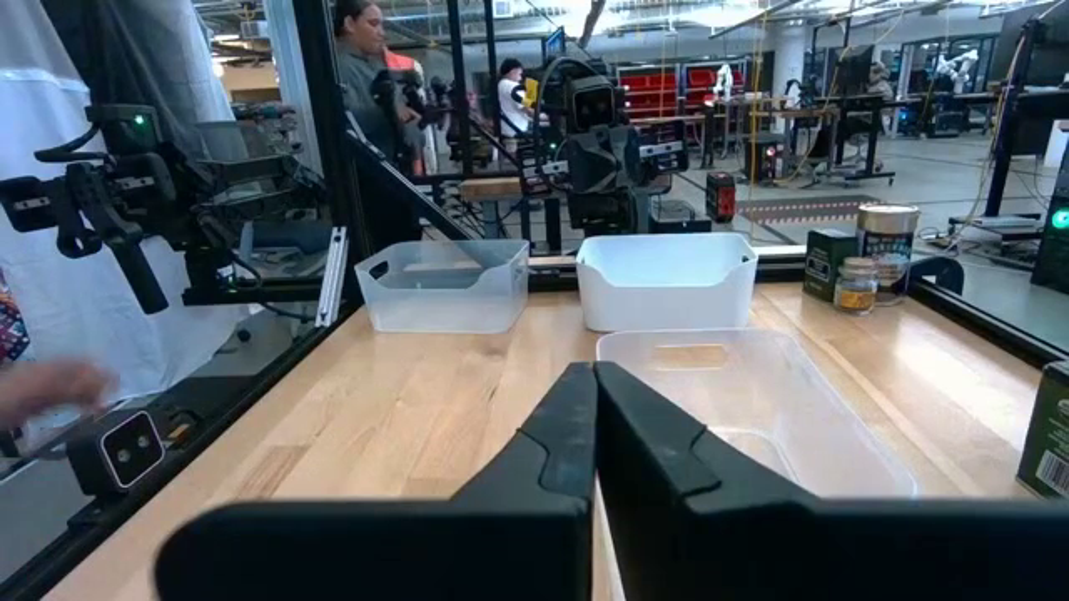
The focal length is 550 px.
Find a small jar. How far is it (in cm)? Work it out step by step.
Pixel: (856, 284)
Edge pixels: (852, 313), (861, 257)
Size in pixels = √((861 − 852)² + (313 − 257)²) = 57 px
Actual size ≈ 6.4 cm
Distance = focal length × actual size ÷ size in pixels = 550 × 6.4 ÷ 57 = 61.8 cm
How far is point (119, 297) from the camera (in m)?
2.452
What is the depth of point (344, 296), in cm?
78.5
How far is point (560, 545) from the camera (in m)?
0.036
